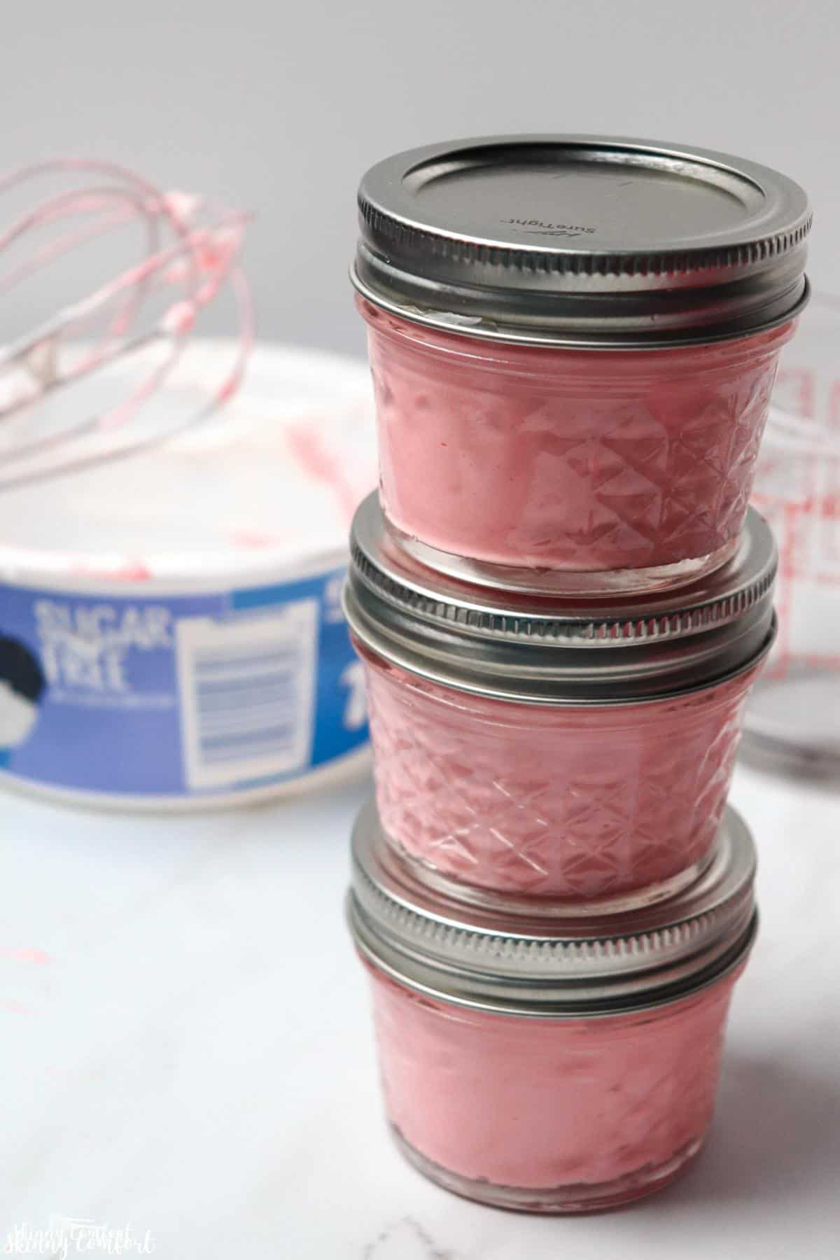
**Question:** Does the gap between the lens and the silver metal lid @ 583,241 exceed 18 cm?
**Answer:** Yes.

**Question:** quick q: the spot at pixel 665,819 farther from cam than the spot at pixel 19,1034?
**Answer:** No.

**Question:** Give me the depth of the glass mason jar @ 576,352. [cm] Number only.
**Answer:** 38.5

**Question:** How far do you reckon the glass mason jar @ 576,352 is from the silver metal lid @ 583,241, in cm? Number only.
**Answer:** 1.8

